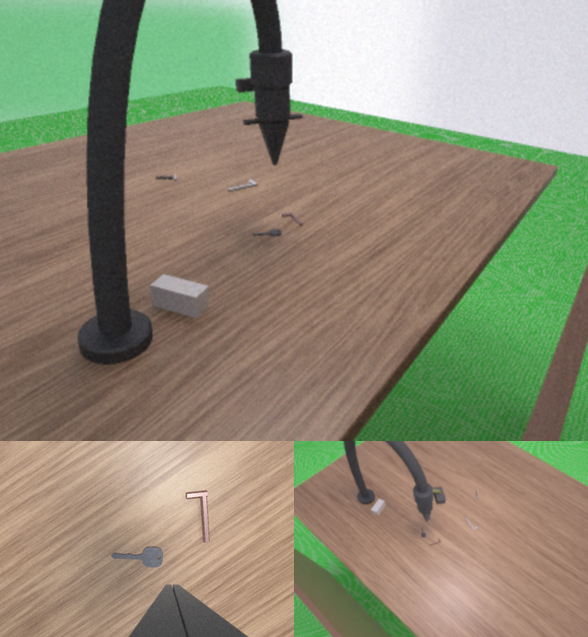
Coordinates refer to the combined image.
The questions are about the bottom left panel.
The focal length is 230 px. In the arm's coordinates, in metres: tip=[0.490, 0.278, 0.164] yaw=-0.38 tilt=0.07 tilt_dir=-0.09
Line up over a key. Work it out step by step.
Key: at (146, 557)
Going straight down, the gripper lands at: (153, 538)
Gap right in the image ≈ -0.009 m
Gap up in the image ≈ -0.020 m
Image right, in the arm's axes = (cos(yaw), sin(yaw)) = (cos(-0.38), sin(-0.38)) = (0.929, -0.371)
Image up, in the arm's axes = (-sin(yaw), cos(yaw)) = (0.371, 0.929)
Move = gap right × image right + gap up × image up = -0.009 × (0.929, -0.371) + (-0.020) × (0.371, 0.929) = (-0.016, -0.015) m
Target = tip + move = (0.490, 0.278) + (-0.016, -0.015) = (0.474, 0.263) m
Distance to move = √((-0.016)² + (-0.015)²) = 0.022 m
Lined up before the move (within 0.02 m)? 0.022 ≥ 0.02, so no
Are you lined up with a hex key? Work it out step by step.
Hex key: at (204, 511)
Going straight down, the gripper lands at: (153, 538)
Gap right in the image ≈ 0.053 m
Gap up in the image ≈ 0.029 m
Image right, in the arm's axes = (cos(yaw), sin(yaw)) = (cos(-0.38), sin(-0.38)) = (0.929, -0.371)
Image up, in the arm's axes = (-sin(yaw), cos(yaw)) = (0.371, 0.929)
Move = gap right × image right + gap up × image up = 0.053 × (0.929, -0.371) + 0.029 × (0.371, 0.929) = (0.060, 0.007) m
Target = tip + move = (0.490, 0.278) + (0.060, 0.007) = (0.550, 0.285) m
Distance to move = √(0.060² + 0.007²) = 0.060 m
Lined up (within 0.02 m)? 0.060 ≥ 0.02, so no
